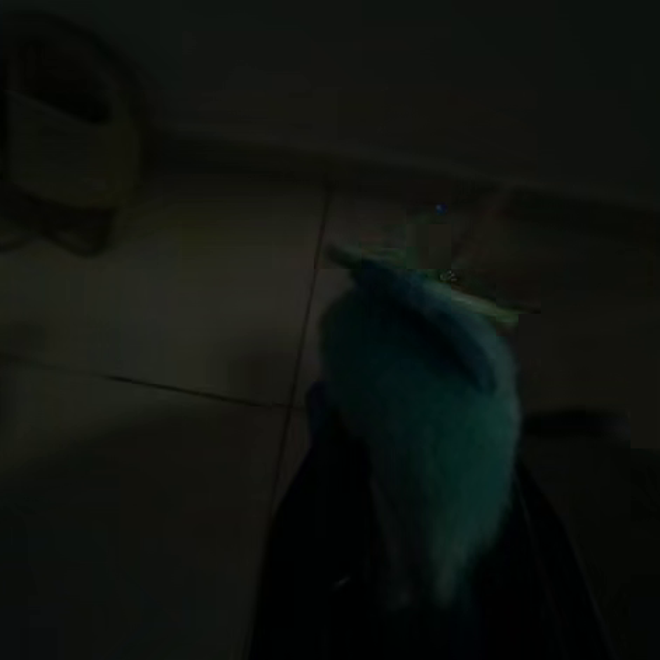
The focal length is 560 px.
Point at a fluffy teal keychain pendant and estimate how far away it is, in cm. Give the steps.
Position in the image: (419, 367)
Edges: (355, 437), (516, 393)
Span in pixels = √((516 - 355)² + (437 - 393)²) = 167 px
Physical span ≈ 2.2 cm
Depth = focal length · physical span / span in pixels = 560 · 2.2 / 167 = 7.4 cm
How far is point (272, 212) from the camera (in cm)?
67.9
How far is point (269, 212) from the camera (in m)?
0.680
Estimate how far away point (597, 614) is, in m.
0.064
